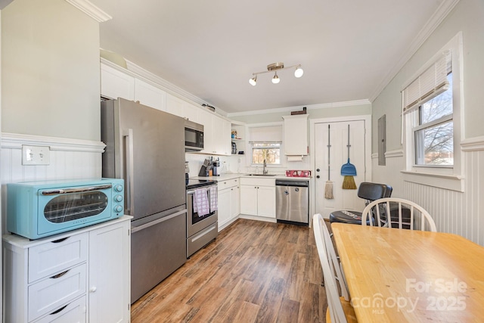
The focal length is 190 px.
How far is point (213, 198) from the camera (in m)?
2.85
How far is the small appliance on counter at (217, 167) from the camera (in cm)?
388.3
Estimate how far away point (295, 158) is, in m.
4.20
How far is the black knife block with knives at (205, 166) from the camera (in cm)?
376.6
